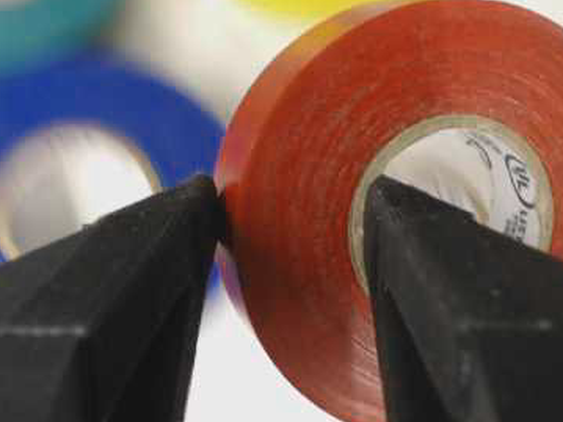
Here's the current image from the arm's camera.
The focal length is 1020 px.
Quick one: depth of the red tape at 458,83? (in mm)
148 millimetres
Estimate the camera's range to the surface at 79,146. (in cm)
22.8 centimetres
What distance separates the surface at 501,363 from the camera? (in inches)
3.3 inches
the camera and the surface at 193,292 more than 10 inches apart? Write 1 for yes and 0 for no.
0
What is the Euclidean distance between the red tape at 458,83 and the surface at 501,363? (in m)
0.072 metres
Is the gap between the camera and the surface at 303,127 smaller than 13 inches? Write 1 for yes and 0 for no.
1
